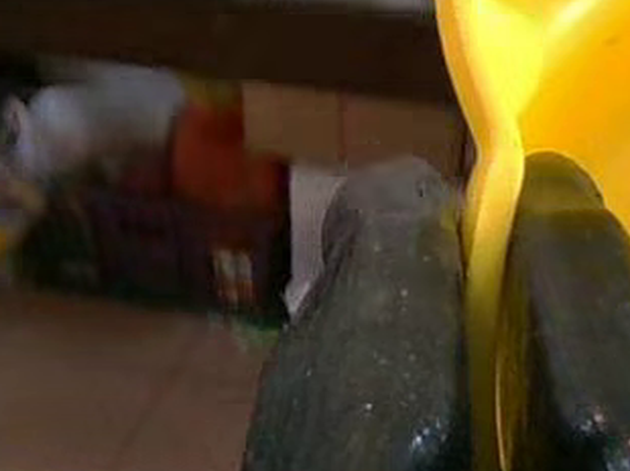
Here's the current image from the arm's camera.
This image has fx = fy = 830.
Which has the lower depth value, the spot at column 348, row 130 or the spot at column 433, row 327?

spot at column 433, row 327

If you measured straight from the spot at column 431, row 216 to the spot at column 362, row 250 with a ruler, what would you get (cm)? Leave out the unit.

0.8

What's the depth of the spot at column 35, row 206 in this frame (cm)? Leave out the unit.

124.6

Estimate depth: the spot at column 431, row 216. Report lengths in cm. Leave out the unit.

7.4

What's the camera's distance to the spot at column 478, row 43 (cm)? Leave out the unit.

8.2

